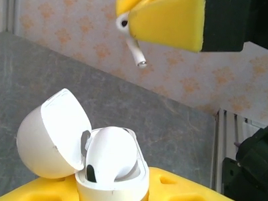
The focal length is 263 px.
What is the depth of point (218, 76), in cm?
71.5
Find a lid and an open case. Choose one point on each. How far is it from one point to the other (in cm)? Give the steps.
Lid: at (51, 134), depth ≈ 6.6 cm
Open case: at (110, 190), depth ≈ 6.5 cm
Gap in the image plane ≈ 2.1 cm
Depth gap = 6.6 − 6.5 = 0.1 cm
Total distance = √(gap in the image plane² + depth gap²) = √(2.1² + 0.1²) = 2.1 cm
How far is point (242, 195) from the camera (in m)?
0.447
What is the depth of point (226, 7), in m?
0.128
